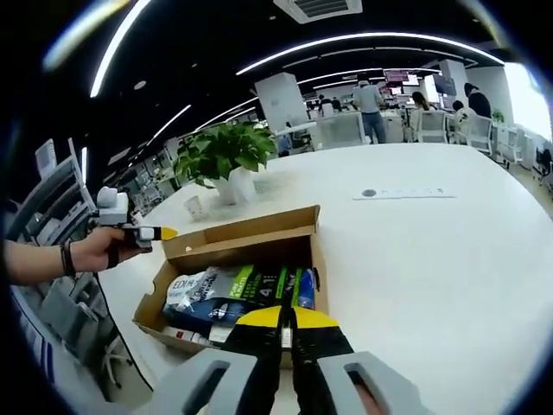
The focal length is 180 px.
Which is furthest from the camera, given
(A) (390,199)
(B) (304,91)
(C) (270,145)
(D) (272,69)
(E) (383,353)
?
(B) (304,91)

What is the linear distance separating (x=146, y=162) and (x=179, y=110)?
6.834 ft

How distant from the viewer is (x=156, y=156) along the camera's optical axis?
184.32 inches

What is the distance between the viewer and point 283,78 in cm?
417.6

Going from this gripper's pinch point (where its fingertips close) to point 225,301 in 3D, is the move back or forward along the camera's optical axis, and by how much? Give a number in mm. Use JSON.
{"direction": "forward", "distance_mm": 79}

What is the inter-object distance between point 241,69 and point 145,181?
4456 millimetres

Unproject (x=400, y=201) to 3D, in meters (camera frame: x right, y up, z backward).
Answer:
(0.278, 0.053, -0.380)

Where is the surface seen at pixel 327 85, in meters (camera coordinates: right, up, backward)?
(1.388, 4.651, -4.777)

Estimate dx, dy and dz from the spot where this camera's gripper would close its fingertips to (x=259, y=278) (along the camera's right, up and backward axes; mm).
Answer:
(-48, -22, -117)

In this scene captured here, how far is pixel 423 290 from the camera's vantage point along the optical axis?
19.3cm

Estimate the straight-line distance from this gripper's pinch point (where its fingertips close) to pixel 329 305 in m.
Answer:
0.133

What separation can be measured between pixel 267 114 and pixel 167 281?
5592mm

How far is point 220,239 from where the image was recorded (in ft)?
1.451

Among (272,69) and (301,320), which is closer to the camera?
(301,320)

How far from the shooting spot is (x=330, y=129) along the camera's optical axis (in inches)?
62.45

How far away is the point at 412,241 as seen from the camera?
27.2cm

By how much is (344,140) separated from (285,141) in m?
2.899

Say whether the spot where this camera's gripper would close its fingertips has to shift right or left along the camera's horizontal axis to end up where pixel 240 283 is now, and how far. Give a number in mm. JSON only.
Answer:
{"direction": "left", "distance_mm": 74}

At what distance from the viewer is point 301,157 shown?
38.67 inches

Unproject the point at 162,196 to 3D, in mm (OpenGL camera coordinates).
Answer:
(-3546, 751, -4335)

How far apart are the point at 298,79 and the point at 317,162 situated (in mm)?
5963

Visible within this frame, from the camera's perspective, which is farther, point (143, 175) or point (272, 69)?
point (143, 175)

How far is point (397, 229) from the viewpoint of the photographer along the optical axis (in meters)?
0.311

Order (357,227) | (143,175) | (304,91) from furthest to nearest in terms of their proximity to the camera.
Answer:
1. (304,91)
2. (143,175)
3. (357,227)

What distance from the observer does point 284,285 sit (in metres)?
0.224

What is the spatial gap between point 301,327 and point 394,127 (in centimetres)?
318.6

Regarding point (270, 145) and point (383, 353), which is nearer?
point (383, 353)
